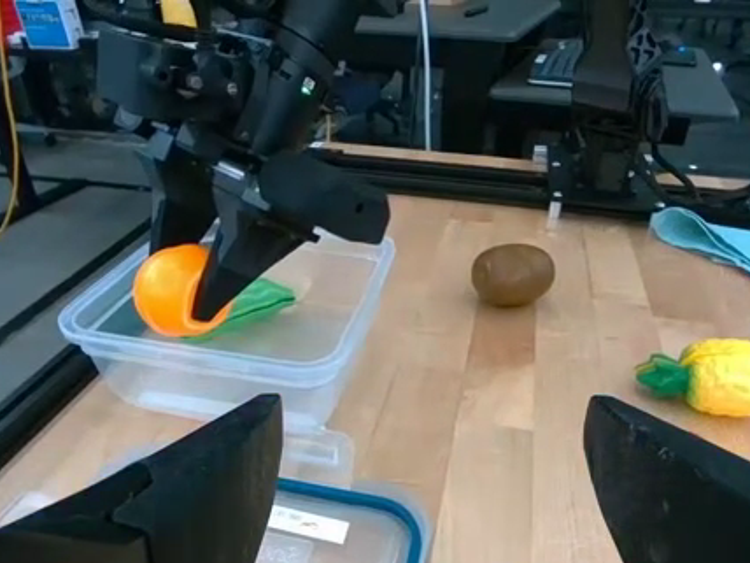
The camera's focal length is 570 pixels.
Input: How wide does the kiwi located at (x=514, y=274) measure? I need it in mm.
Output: Approximately 64 mm
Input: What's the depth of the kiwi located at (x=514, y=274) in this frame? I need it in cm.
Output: Approximately 43.3 cm
